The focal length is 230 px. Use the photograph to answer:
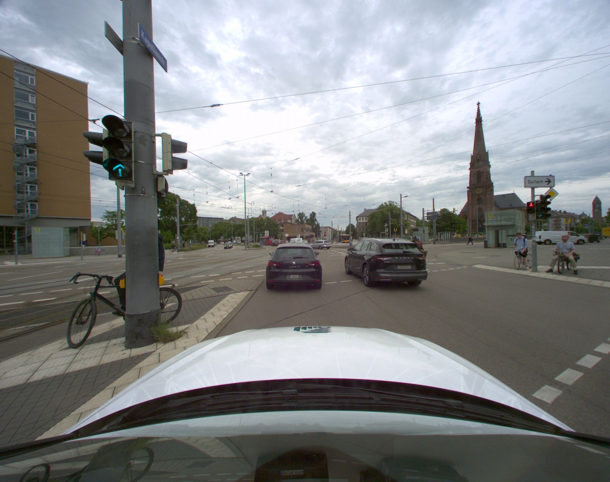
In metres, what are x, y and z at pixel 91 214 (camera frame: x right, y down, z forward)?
(-51.36, -5.89, 53.80)

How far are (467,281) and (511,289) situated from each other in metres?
1.56

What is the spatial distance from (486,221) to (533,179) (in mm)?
20597

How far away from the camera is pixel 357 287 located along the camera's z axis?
7.30m

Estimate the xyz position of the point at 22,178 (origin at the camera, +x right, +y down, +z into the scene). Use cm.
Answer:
(-5670, -1199, 4515)

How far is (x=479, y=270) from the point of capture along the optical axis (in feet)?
36.8

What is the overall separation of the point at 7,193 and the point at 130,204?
69.2m

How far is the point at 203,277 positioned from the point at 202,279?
1.36 feet

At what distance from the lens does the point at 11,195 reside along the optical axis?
145 feet

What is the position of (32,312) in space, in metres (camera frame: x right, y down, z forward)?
(-6.51, 1.69, 5.37)

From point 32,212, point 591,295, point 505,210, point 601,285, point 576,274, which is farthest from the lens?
point 32,212

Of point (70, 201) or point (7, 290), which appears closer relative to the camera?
point (7, 290)

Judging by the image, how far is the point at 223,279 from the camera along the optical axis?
950 cm

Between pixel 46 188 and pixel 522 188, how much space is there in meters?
74.5

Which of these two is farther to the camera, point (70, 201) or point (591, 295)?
point (70, 201)

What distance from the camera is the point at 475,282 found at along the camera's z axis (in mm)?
8203

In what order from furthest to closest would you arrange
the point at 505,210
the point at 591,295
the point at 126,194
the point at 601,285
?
the point at 505,210 > the point at 601,285 > the point at 591,295 > the point at 126,194

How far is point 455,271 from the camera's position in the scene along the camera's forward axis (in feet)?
36.5

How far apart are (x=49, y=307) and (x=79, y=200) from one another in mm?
64225

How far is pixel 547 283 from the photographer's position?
7.96 m

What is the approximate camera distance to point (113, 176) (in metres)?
3.10

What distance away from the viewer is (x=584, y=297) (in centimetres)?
602

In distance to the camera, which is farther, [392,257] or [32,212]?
[32,212]
